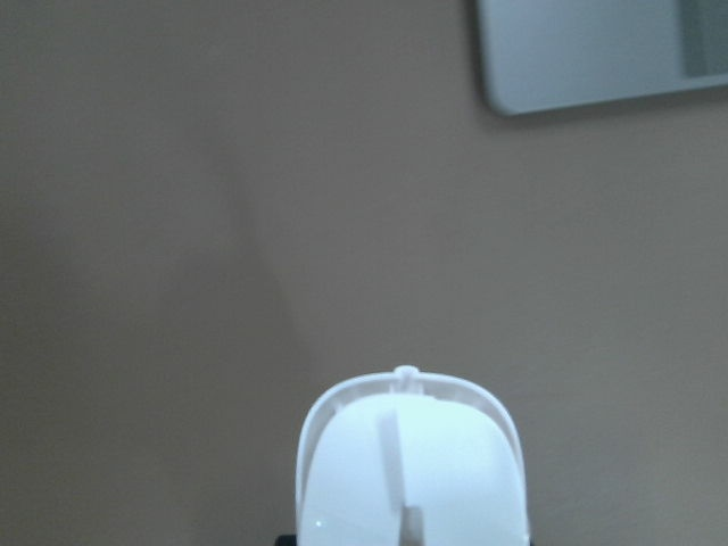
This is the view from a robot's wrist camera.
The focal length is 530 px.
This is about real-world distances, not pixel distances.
How far is it from point column 123, row 243 over to point column 220, row 463?
Approximately 10.1 centimetres.
Tell me the distance from the viewpoint to point column 421, row 199.
Approximately 23.0 centimetres.
Please compute the straight-line distance between point column 520, row 445 and point column 307, row 242.
Approximately 13.5 centimetres.
Point column 123, row 243: more than 51 centimetres from the lens or not?
No.
